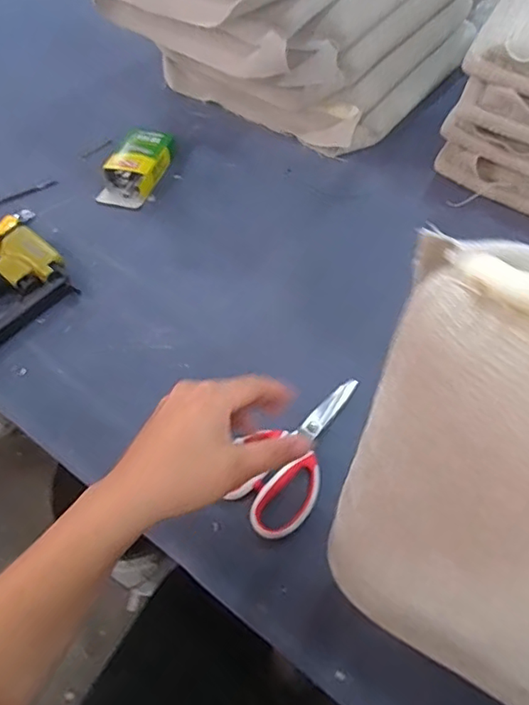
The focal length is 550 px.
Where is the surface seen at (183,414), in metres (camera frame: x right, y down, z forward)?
(-0.061, 0.045, 0.419)

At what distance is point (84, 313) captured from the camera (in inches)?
27.58

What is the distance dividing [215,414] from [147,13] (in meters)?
0.75

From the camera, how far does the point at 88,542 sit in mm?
392

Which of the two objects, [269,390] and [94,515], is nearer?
[94,515]

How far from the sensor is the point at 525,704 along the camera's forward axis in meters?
0.40

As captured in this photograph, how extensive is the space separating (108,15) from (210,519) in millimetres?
838

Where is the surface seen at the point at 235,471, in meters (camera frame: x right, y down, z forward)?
(-0.021, 0.086, 0.419)

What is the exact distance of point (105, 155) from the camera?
0.88 metres

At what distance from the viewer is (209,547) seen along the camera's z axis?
0.55 metres

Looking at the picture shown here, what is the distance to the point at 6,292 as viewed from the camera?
27.87 inches

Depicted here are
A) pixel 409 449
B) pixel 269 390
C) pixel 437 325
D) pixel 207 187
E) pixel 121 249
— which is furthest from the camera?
pixel 207 187

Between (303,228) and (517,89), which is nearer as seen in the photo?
(517,89)

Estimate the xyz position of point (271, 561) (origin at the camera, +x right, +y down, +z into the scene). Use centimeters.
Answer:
(0.6, 19.5, 54.5)

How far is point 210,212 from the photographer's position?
831mm

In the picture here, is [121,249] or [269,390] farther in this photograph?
[121,249]

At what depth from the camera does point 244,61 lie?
2.470 feet

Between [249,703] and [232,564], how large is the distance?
0.811ft

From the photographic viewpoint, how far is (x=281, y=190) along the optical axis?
0.86 meters

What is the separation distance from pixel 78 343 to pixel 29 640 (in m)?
0.37

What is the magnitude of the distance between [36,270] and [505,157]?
2.143ft

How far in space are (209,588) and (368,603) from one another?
0.17 meters

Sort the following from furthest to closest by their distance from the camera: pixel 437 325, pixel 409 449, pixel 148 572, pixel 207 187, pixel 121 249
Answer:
pixel 148 572, pixel 207 187, pixel 121 249, pixel 409 449, pixel 437 325
